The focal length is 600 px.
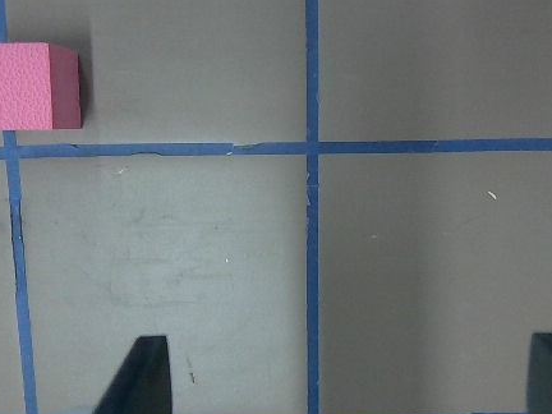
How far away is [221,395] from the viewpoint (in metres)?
0.517

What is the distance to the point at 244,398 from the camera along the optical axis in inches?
20.36

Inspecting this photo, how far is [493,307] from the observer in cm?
49.8

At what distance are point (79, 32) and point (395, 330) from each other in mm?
350

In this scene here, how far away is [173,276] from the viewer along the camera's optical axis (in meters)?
0.500

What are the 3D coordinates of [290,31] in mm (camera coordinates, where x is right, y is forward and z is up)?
(12, 464, 137)

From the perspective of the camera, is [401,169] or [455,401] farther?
[455,401]

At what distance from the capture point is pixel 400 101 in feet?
1.546

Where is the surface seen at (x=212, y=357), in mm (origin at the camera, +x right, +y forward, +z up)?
(-53, 511, -127)

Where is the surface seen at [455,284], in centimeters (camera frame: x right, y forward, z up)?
(15.0, 49.5, -6.5)

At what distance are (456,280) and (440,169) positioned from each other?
0.312 feet

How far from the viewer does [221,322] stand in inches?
19.92

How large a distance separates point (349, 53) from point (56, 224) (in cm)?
27.3

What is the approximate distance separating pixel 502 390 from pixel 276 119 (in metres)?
0.303

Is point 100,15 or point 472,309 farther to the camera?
point 472,309

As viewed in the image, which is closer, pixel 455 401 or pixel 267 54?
pixel 267 54

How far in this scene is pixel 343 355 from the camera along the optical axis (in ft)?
1.668

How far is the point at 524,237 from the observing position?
1.598ft

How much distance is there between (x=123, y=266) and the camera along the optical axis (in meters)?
0.500

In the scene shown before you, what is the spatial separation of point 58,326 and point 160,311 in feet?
0.284

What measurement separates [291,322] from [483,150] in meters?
0.213
